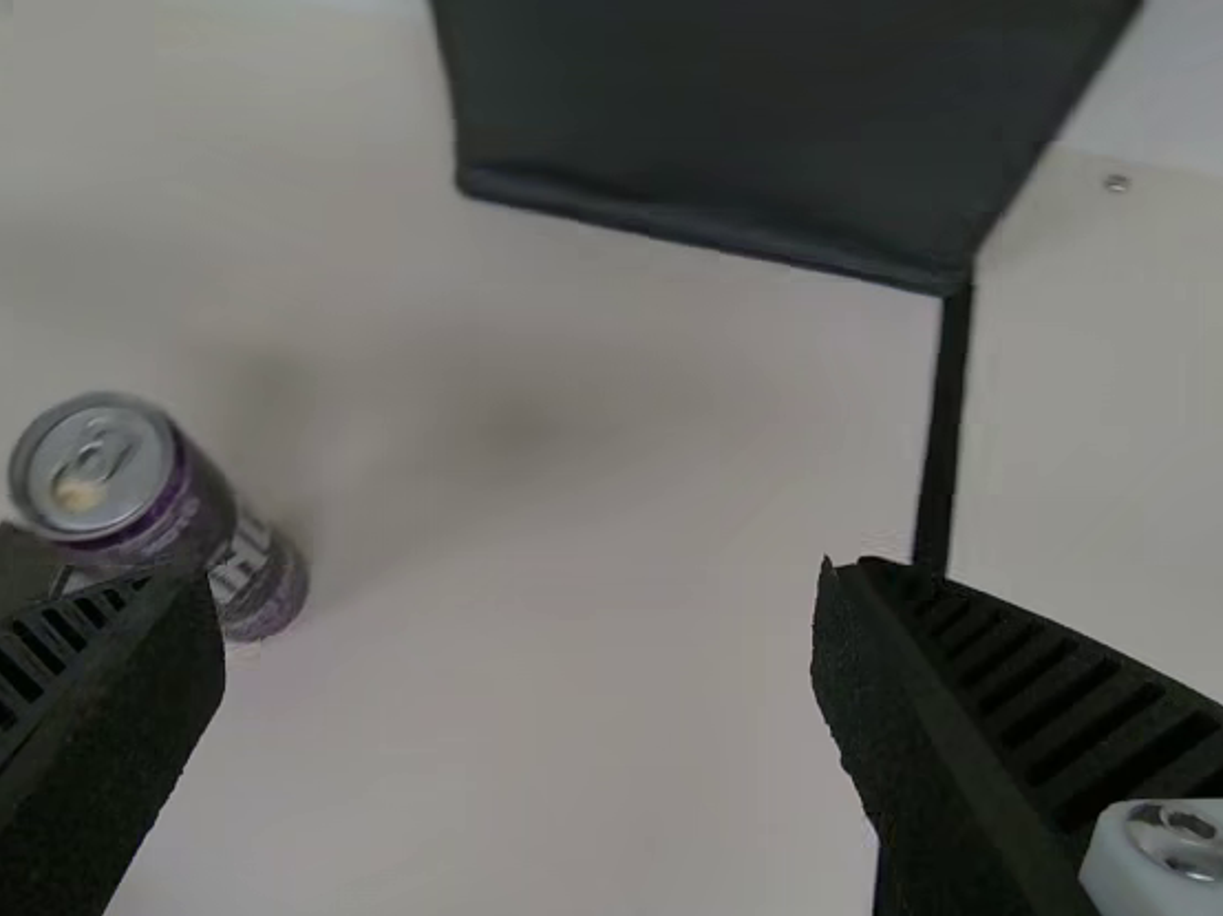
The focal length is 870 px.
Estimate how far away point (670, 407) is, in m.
0.46
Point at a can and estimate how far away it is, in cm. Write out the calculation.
Pixel: (109, 480)
Endpoints: (112, 570), (215, 467)
Size in the image = √((215 - 112)² + (570 - 467)²) = 146 px
Actual size ≈ 5.0 cm
Depth = focal length × actual size / size in the image = 870 × 5.0 / 146 = 29.8 cm
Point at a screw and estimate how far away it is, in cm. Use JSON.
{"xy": [1188, 844], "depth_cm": 6.2}
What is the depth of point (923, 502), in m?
0.45
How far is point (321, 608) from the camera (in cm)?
42.7
